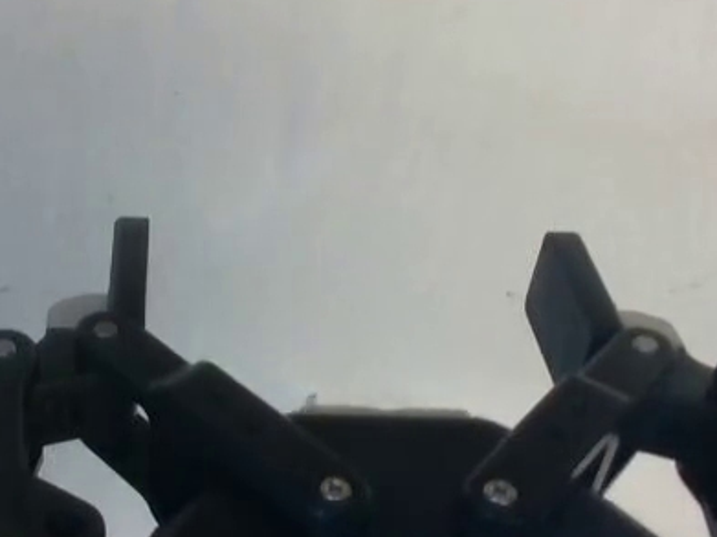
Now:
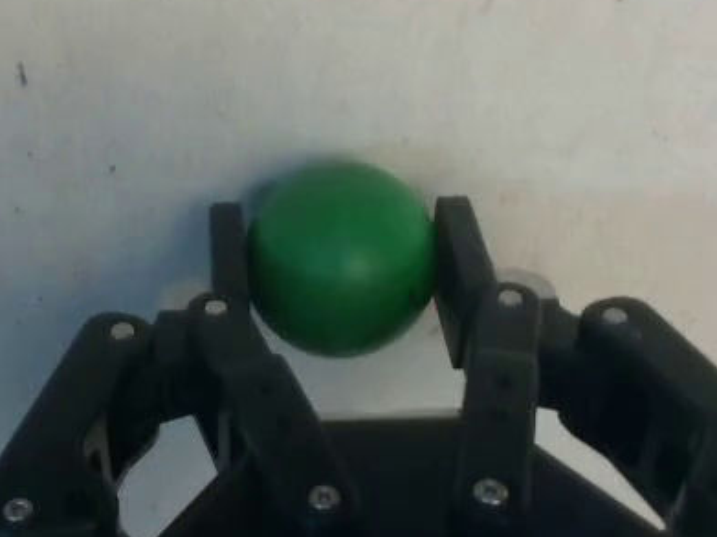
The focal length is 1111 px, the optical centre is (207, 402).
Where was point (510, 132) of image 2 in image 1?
out of view
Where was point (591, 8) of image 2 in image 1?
out of view
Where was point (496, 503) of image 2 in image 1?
moved
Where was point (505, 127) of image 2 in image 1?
out of view
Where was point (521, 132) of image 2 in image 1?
out of view
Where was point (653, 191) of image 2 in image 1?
out of view
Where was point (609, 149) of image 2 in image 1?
out of view
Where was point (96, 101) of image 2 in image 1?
out of view
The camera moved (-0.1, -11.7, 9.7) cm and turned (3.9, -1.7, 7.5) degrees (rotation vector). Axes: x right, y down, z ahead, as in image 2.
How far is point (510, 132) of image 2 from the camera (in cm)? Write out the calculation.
Same point in image 1: out of view, so can't triangulate
Estimated depth ≈ 25.7 cm
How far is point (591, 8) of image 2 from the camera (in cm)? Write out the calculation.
Same point in image 1: out of view, so can't triangulate
Estimated depth ≈ 23.9 cm
